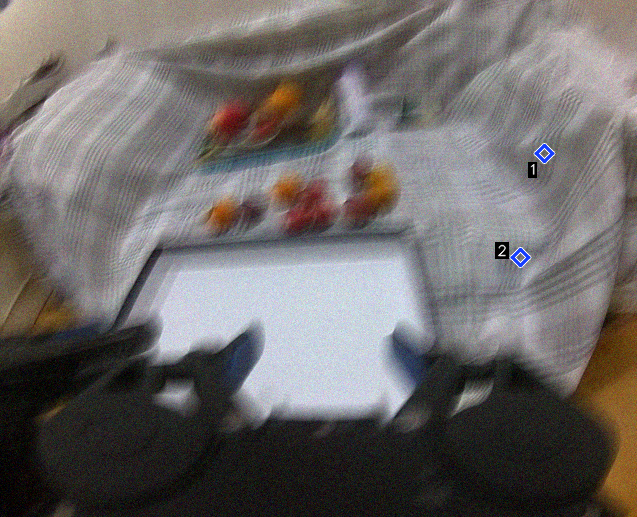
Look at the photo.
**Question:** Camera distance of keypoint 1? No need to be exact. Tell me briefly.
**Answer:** Maybe 31 cm.

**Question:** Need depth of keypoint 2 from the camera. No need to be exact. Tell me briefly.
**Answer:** Maybe 34 cm.

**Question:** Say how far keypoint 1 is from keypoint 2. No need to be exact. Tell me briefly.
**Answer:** About 15 cm.

